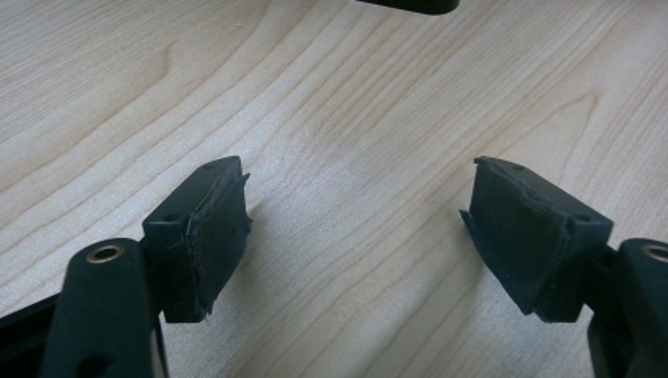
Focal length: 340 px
Query: Tell me which of the spot at pixel [309, 344] and the spot at pixel [270, 167] is more distant from the lens.
Result: the spot at pixel [270, 167]
Query: Which lies at the greater depth: the spot at pixel [536, 216] or the spot at pixel [44, 196]?
Result: the spot at pixel [44, 196]
Query: Please report the distance between the lens and the spot at pixel [248, 281]. I need it in centimetres.
Result: 10.0 centimeters
Query: How far away does the spot at pixel [256, 273] sit from the point where this was shot? I need it in centimetres.
Result: 10.0 centimeters
Query: Report the point-to-point distance between the spot at pixel [256, 273] and the spot at pixel [270, 167]. I need it in centimetres.
Result: 3.5 centimeters
